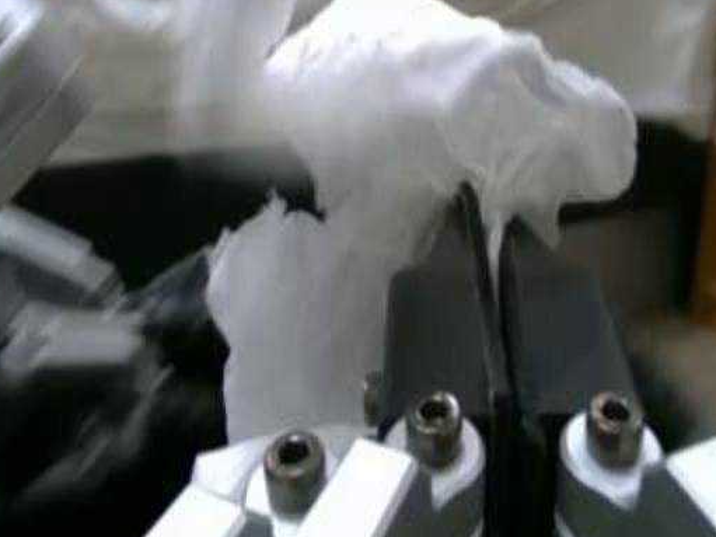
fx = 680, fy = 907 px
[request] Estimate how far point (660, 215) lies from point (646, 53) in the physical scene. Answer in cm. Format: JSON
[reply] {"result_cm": 23.6}
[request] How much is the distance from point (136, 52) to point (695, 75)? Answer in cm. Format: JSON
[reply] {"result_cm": 81.2}
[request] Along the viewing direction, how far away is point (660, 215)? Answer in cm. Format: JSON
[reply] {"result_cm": 112.1}
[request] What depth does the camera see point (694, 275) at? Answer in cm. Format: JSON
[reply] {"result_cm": 118.9}
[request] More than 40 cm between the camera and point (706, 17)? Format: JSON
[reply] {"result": true}
